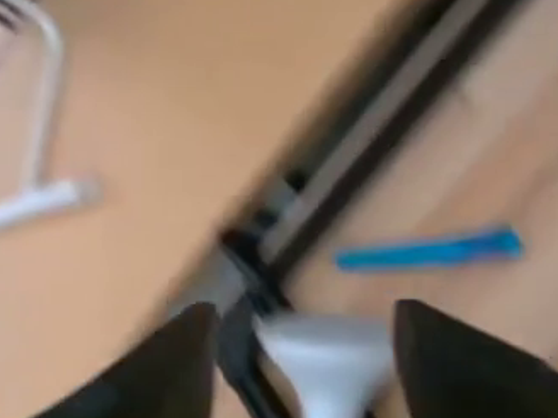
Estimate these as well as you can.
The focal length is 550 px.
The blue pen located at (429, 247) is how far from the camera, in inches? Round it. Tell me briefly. The distance from the camera to the blue pen located at (429, 247) is 15 in.
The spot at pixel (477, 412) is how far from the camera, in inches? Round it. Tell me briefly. The distance from the camera to the spot at pixel (477, 412) is 3 in.
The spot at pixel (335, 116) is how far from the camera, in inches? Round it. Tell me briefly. The distance from the camera to the spot at pixel (335, 116) is 19 in.
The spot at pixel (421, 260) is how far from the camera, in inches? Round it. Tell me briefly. The distance from the camera to the spot at pixel (421, 260) is 15 in.
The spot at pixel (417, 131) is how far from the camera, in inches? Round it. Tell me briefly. The distance from the camera to the spot at pixel (417, 131) is 17 in.
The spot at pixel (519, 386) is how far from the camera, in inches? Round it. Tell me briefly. The distance from the camera to the spot at pixel (519, 386) is 3 in.
